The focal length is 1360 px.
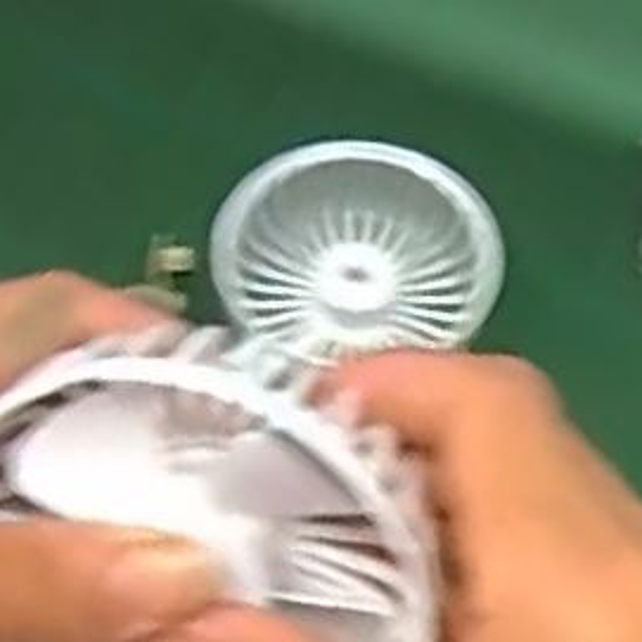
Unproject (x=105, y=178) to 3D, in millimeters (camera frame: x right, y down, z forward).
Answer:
(-158, -105, 1004)

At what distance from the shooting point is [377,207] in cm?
48.8

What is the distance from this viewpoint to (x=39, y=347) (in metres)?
0.235

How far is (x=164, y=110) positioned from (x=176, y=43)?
6.6cm

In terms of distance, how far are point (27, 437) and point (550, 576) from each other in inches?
3.57

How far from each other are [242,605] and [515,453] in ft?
0.184

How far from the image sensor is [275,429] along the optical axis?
22.0cm

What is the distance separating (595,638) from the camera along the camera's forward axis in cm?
18.9

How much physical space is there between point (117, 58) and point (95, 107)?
4.8 cm

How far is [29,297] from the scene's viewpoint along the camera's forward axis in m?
0.239

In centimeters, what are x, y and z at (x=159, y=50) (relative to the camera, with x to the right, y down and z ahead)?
(-10.8, -18.1, 90.6)

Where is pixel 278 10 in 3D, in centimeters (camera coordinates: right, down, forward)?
(-2.9, -21.0, 91.2)

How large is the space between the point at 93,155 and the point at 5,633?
31.14 inches

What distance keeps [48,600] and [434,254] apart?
275 millimetres

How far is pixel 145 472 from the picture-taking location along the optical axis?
24.9 centimetres

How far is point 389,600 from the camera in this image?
0.247m

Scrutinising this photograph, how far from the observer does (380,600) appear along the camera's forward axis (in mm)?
247

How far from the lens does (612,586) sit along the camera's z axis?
7.56 inches
